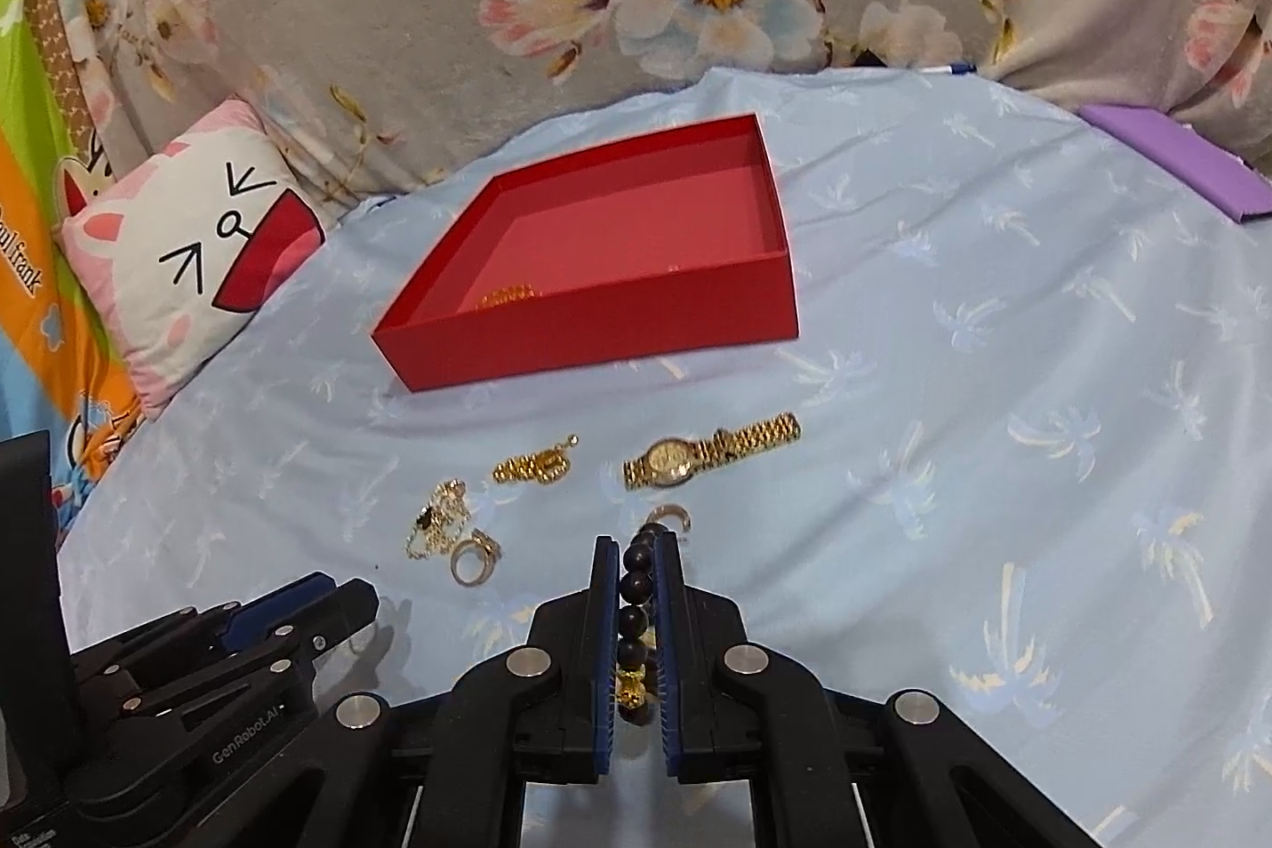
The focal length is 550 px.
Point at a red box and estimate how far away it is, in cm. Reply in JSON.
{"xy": [652, 244], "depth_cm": 37.4}
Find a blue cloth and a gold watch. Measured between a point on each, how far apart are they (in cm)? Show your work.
Blue cloth: pixel (1057, 501), depth ~ 16.2 cm
Gold watch: pixel (671, 460), depth ~ 22.9 cm
Difference in the image plane ~ 14.5 cm
Depth difference = 22.9 - 16.2 = 6.7 cm
Total distance = sqrt(difference in the image plane**2 + depth difference**2) = sqrt(14.5**2 + 6.7**2) = 16.0 cm
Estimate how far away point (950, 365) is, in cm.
22.5
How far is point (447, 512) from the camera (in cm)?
24.9
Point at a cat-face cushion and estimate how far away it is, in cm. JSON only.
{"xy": [178, 252], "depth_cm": 47.6}
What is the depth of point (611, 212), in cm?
43.2
